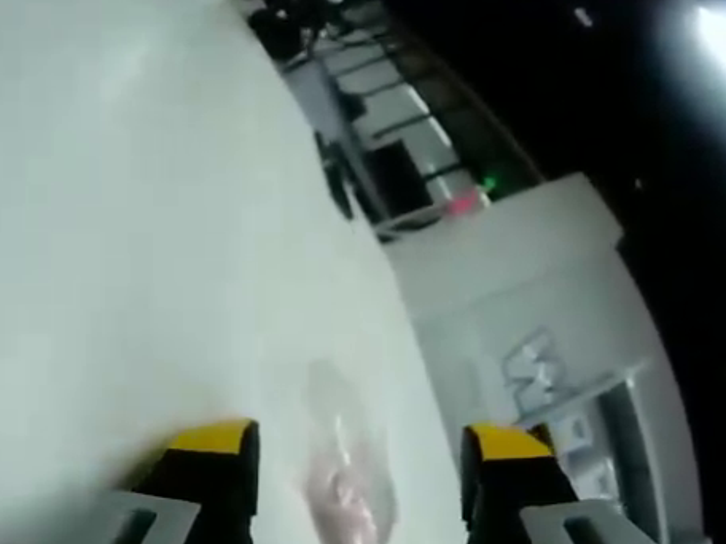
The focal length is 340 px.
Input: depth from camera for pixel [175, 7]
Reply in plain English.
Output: The estimated depth of pixel [175, 7] from the camera is 17.7 centimeters.
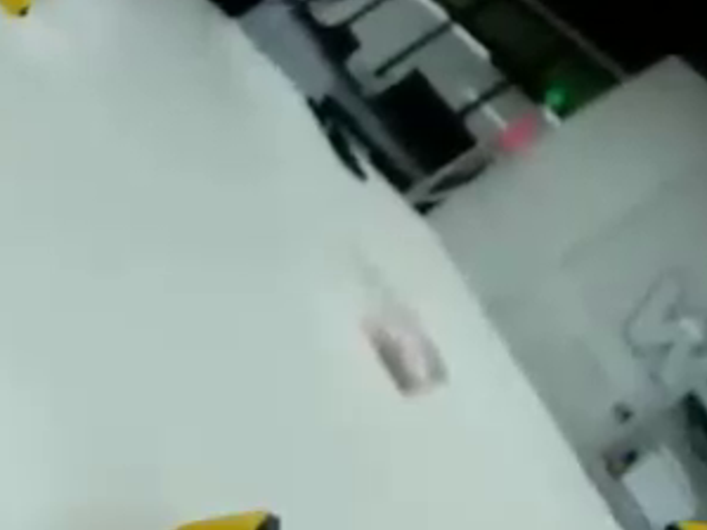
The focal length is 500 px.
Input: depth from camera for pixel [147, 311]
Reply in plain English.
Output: The estimated depth of pixel [147, 311] from the camera is 18.6 centimeters.
